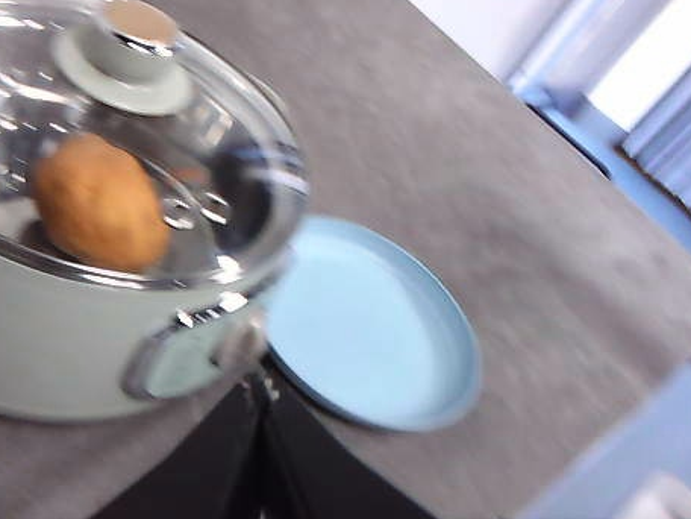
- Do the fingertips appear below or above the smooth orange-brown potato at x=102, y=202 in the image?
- below
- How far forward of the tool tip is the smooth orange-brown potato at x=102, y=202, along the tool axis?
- around 24.2 cm
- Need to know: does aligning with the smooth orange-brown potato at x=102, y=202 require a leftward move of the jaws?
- yes
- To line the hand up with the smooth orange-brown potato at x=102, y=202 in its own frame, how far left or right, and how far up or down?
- left 8.5 cm, then down 3.1 cm
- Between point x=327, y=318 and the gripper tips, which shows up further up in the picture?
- point x=327, y=318
